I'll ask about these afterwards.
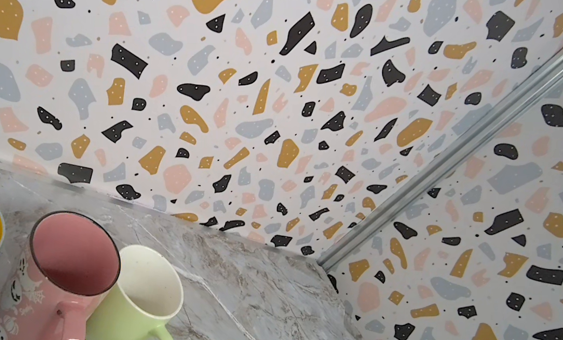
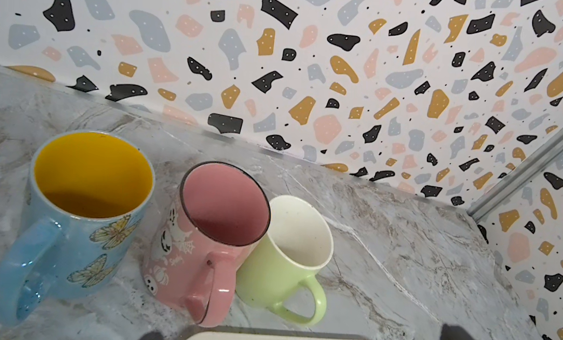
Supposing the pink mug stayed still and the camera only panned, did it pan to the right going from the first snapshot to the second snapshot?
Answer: no
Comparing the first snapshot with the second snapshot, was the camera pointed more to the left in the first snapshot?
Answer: no
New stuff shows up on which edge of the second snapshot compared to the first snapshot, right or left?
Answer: left
